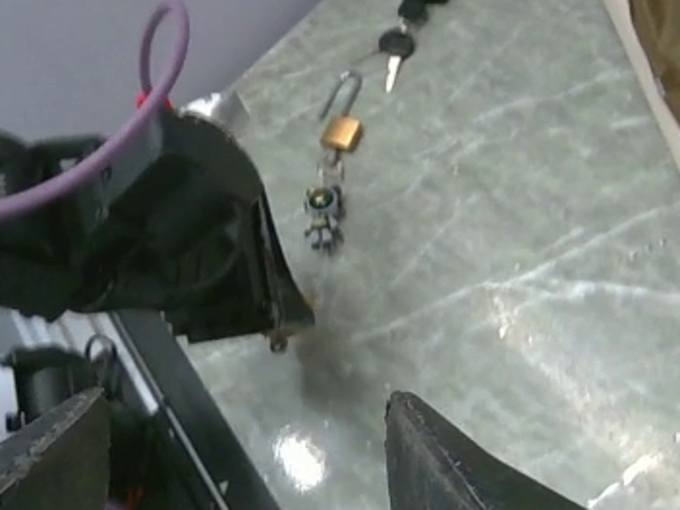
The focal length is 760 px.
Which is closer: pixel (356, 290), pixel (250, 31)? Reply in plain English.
Should be pixel (356, 290).
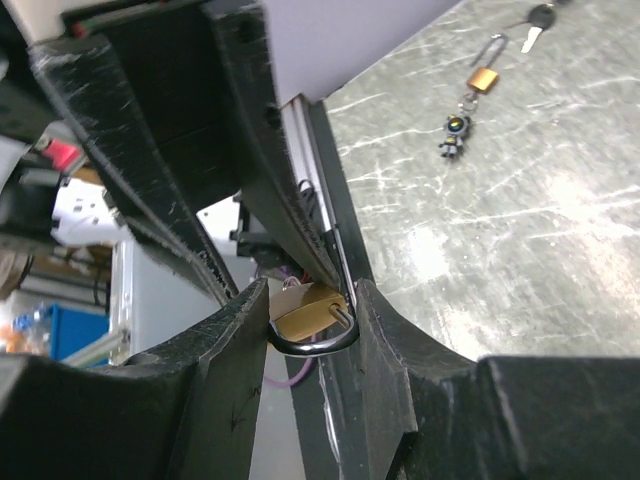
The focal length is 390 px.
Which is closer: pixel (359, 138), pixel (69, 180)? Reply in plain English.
Should be pixel (69, 180).
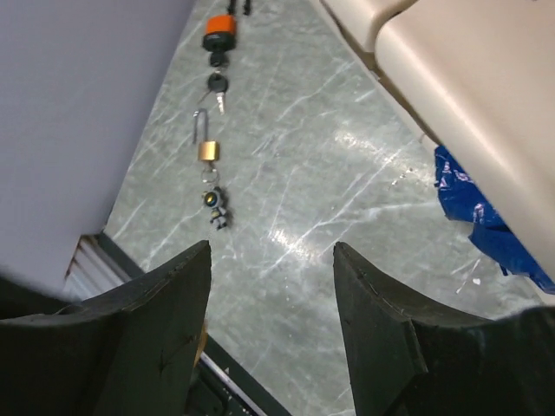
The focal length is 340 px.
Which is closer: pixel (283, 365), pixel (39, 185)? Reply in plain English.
Should be pixel (283, 365).
